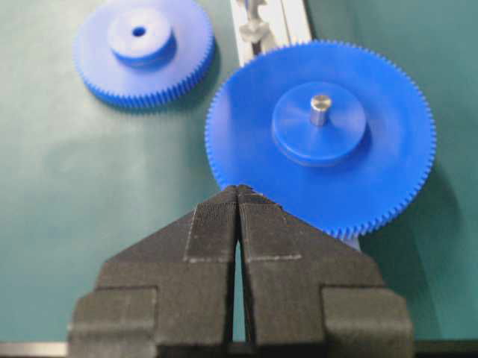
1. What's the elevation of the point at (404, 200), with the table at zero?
0.052m
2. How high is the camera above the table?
0.323m
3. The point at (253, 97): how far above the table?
0.054m
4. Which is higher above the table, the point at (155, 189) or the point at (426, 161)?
The point at (426, 161)
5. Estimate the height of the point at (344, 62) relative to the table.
0.054m
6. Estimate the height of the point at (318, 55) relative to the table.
0.054m
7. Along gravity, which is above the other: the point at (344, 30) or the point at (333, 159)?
The point at (333, 159)
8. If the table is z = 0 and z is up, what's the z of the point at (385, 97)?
0.053m
